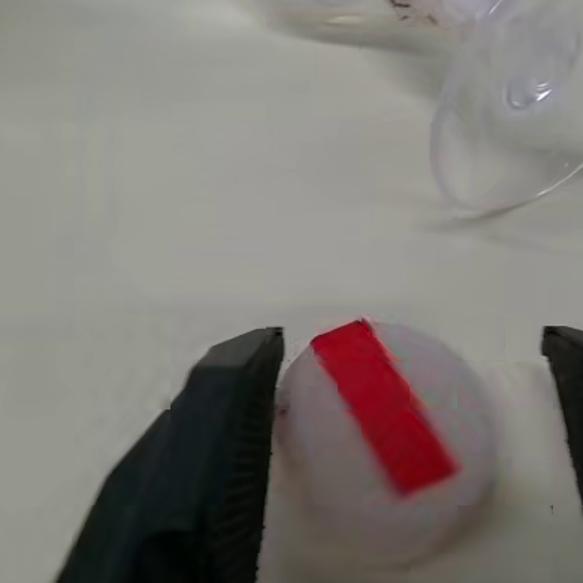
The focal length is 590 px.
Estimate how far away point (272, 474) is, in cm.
9.9
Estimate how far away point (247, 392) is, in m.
0.074
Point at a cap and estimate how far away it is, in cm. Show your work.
Location: (390, 441)
Edge pixels: (386, 323), (386, 564)
Size in pixels = 564 - 323 = 241 px
True size ≈ 3.9 cm
Distance = focal length * true size / size in pixels = 590 * 3.9 / 241 = 9.5 cm
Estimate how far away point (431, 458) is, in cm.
8.7
